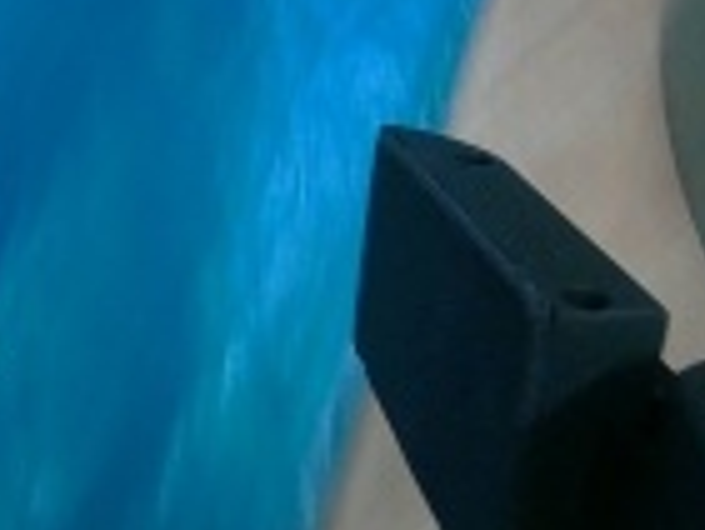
- Which one is closer up, the spot at pixel (677, 467) or the spot at pixel (27, 332)? Tell me briefly.
- Going with the spot at pixel (677, 467).
- As seen in the photo, which lies farther from the camera: the spot at pixel (522, 282) or the spot at pixel (687, 157)? Tell me briefly.
- The spot at pixel (687, 157) sits farther back.
- The spot at pixel (677, 467) is how far from the spot at pixel (227, 442)? A rough figure will do. Tell me briefly.
- My estimate is 7cm.
- Is the spot at pixel (197, 72) or the spot at pixel (142, 497) the nearer one? Tell me briefly.
- That's the spot at pixel (142, 497).
- Please report the distance between the lens and the spot at pixel (227, 442). A rough figure will do. Tell me briefly.
- Roughly 14cm from the viewpoint.
- Calculate the distance from the spot at pixel (522, 282) to the spot at pixel (27, 332). A rough figure will do. Tell me briefly.
- Roughly 8cm in a straight line.
- Between the spot at pixel (197, 72) and the spot at pixel (142, 497), what's the distance? A rough figure will do. Tell me briefly.
- 6cm
